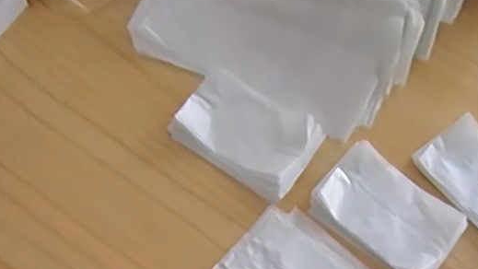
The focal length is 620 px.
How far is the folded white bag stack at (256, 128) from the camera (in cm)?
61.4
